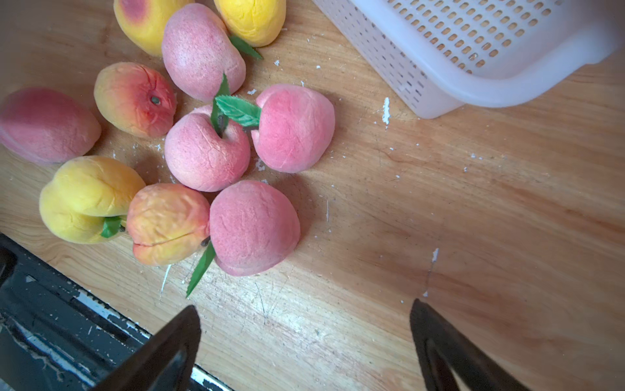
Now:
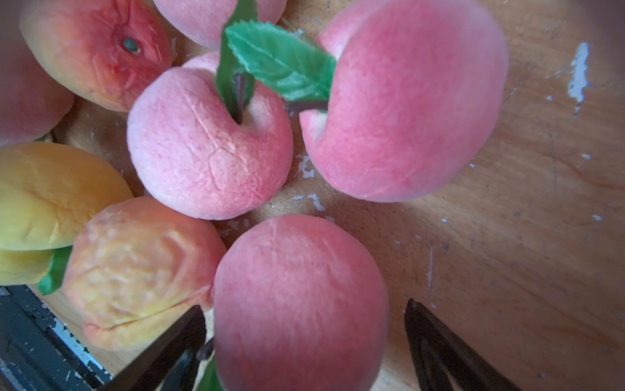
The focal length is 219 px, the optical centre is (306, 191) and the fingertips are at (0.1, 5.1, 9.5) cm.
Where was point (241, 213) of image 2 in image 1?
[222, 185]
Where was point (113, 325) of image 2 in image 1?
[154, 243]
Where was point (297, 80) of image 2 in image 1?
[247, 117]
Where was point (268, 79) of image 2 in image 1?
[234, 117]
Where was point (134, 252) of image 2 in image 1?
[167, 203]
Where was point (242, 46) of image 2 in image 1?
[222, 104]
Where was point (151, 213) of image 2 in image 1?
[173, 187]
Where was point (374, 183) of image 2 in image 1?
[280, 158]
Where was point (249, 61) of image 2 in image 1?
[226, 110]
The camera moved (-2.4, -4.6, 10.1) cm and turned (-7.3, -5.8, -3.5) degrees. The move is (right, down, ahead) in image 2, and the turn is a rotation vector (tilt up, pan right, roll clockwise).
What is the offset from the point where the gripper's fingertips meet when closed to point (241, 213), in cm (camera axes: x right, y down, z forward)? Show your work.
In image 1: (222, 185)
Lens distortion: small
Corrected for the turn = (222, 185) rotated by (7.3, 5.8, 3.5) degrees = (247, 153)
Disparity in y = 153 − 213 = -60 px
Pixels from centre = 153 − 191 = -38 px
Depth = (focal length × move down − pixels from centre × move ahead) / disparity = (219 × (-4.6) − (-38) × 10.1) / (-60) = (-1007.4 − (-383.8)) / (-60) = -623.6 / (-60) = 10.4 cm
Right of the camera = (x − centre x) × depth / focal length = (241 − 306) × 10.4 / 219 = -3.1 cm
Down from the camera = (y − centre y) × depth / focal length = (213 − 191) × 10.4 / 219 = 1.0 cm
From the fingertips = (right, down, depth) − fingertips = (-3.1, 1.0, 10.4) − (0.1, 5.1, 9.5) = (-3.2, -4.1, 0.9) cm
If I closed now, would that point be between the fingertips? no
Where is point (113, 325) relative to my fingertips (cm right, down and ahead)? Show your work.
In image 1: (154, 243)
Lens distortion: small
Corrected for the turn = (154, 243) rotated by (7.3, 5.8, 3.5) degrees = (185, 204)
Disparity in y = 204 − 325 = -121 px
Pixels from centre = 204 − 191 = 13 px
Depth = (focal length × move down − pixels from centre × move ahead) / disparity = (219 × (-4.6) − 13 × 10.1) / (-121) = (-1007.4 − 131.3) / (-121) = -1138.7 / (-121) = 9.4 cm
Right of the camera ≈ -8.3 cm
Down from the camera ≈ 5.4 cm
From the fingertips = (right, down, depth) − fingertips = (-8.3, 5.4, 9.4) − (0.1, 5.1, 9.5) = (-8.4, 0.3, -0.1) cm
If I closed now, would that point be between the fingertips? no
